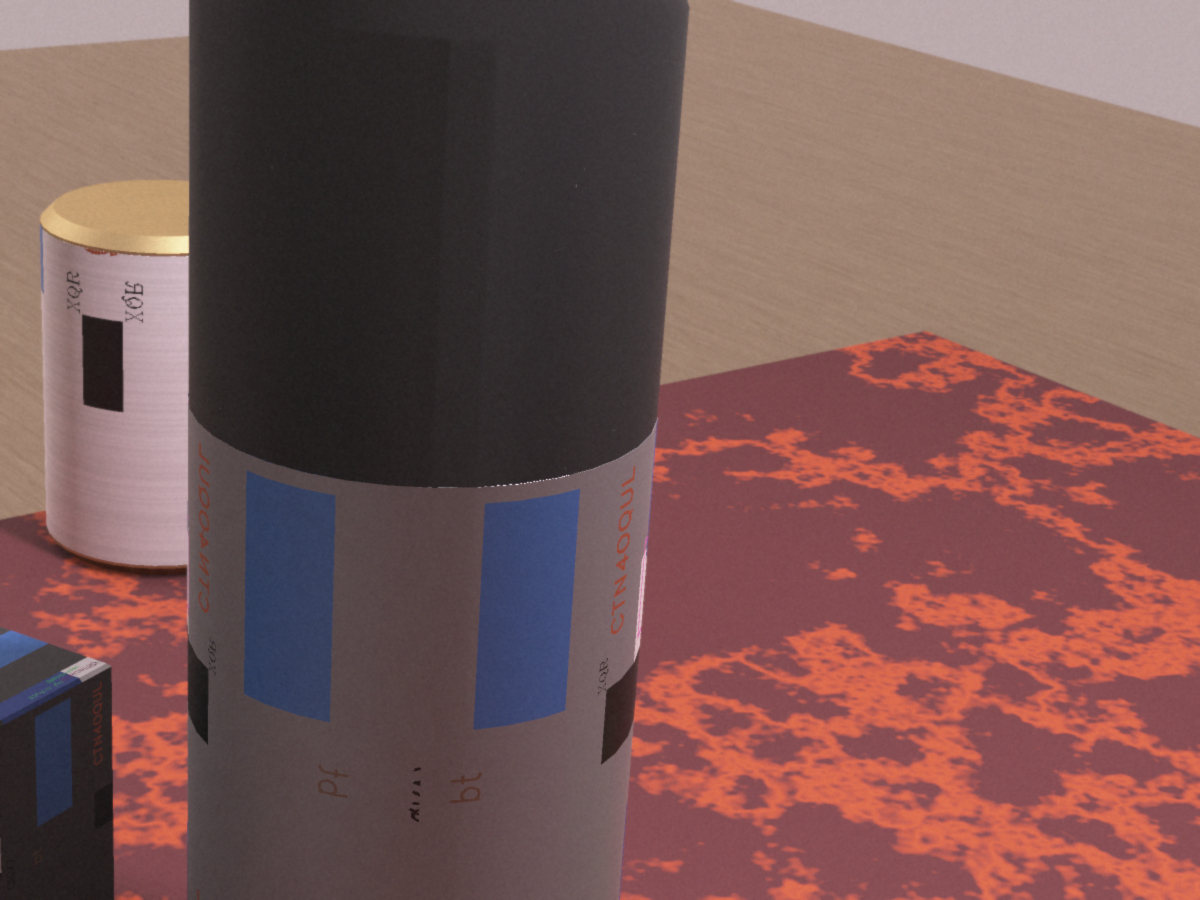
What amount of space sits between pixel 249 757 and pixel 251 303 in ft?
0.29

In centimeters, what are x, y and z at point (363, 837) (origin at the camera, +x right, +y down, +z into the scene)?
(-4.3, 7.0, 42.0)

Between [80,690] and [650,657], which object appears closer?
[80,690]

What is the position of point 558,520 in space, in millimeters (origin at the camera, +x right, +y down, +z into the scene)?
(-7, 12, 407)

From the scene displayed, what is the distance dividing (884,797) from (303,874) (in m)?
0.24

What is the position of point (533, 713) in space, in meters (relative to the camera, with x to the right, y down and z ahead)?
(-0.012, 0.048, 0.419)

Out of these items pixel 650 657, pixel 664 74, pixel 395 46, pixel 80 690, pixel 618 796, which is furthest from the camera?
pixel 650 657

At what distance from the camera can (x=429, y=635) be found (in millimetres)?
406

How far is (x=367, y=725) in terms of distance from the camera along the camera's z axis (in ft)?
1.35

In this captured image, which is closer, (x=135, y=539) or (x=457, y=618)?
(x=457, y=618)

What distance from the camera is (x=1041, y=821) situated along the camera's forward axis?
0.61 meters

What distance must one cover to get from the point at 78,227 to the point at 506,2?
13.78 inches

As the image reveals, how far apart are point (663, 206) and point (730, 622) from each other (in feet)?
1.07

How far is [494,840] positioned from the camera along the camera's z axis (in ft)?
1.39

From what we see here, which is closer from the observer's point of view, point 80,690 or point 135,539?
point 80,690

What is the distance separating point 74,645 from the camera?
0.68 metres

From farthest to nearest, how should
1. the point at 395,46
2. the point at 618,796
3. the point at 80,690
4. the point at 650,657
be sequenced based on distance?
the point at 650,657, the point at 80,690, the point at 618,796, the point at 395,46

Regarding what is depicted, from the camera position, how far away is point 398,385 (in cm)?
38.9

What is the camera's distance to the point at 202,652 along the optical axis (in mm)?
431

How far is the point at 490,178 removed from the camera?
37.8 centimetres

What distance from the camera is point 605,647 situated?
428 millimetres

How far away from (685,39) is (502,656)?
11.4cm

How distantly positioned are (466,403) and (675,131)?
6.2cm
